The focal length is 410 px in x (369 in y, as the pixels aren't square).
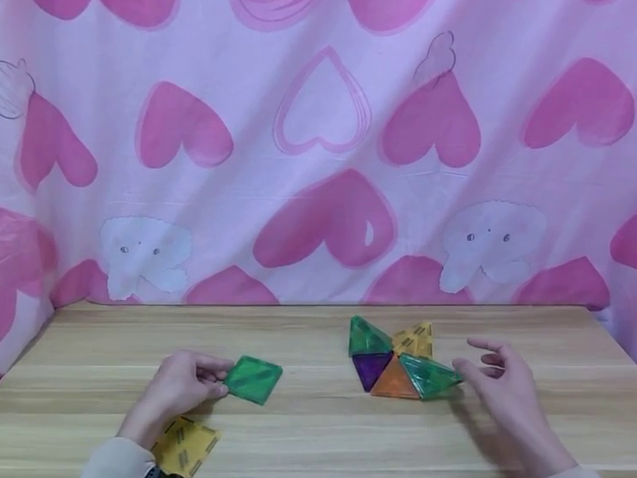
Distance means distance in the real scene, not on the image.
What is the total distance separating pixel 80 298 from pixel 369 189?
0.585 metres

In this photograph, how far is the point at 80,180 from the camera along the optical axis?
623 mm

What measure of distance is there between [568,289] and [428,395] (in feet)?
1.290

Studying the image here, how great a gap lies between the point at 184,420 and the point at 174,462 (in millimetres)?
60

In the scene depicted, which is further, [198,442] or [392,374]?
[392,374]

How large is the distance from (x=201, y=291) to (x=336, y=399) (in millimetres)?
327

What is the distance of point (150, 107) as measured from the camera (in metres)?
0.576

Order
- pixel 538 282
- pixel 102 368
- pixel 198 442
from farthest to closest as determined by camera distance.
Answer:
1. pixel 538 282
2. pixel 102 368
3. pixel 198 442

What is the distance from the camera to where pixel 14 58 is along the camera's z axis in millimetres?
478

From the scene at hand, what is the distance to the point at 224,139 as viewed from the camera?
597 mm

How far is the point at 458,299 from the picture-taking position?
0.778 m

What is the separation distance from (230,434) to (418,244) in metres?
0.446

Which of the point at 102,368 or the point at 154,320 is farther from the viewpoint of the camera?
the point at 154,320

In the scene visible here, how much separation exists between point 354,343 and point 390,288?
0.487 feet

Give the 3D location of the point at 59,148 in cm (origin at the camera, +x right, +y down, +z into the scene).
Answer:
(-38.6, -15.0, 59.3)

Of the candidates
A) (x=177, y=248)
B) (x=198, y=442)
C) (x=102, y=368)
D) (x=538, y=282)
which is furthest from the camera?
(x=538, y=282)

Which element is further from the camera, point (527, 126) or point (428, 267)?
point (428, 267)

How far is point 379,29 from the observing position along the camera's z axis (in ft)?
1.813

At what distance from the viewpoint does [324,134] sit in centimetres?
61.6

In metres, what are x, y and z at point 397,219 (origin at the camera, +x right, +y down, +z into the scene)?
(0.132, -0.036, 0.695)

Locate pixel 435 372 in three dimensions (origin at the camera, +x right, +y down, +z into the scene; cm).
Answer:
(17.3, 22.0, 61.0)

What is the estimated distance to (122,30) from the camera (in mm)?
520

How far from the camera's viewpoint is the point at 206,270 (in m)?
0.731
